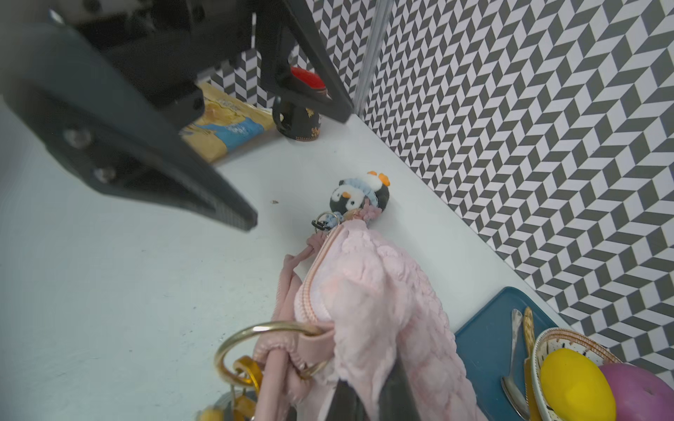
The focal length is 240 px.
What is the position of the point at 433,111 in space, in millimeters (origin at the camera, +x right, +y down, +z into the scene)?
(197, -221, 533)

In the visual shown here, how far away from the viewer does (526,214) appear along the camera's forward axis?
1.395 ft

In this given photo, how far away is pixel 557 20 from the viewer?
0.348 meters

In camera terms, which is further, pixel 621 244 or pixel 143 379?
pixel 621 244

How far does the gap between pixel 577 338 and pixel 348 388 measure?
18.10 inches

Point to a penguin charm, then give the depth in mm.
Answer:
(358,195), 375 mm

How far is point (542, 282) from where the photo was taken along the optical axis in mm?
424

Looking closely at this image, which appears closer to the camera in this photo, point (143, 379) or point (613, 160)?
point (143, 379)

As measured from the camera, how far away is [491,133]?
44.8cm

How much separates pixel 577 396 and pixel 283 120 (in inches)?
22.44

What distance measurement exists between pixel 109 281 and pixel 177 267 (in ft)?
0.194

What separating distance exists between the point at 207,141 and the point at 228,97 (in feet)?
0.570

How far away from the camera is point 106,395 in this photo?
0.193m

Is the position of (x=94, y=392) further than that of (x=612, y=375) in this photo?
No

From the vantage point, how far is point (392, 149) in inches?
25.73

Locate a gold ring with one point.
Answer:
[262, 349]

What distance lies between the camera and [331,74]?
0.471 ft

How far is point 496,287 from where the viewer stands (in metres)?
0.419

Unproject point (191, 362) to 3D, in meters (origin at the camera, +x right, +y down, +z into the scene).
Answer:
(-0.147, 0.129, 0.222)
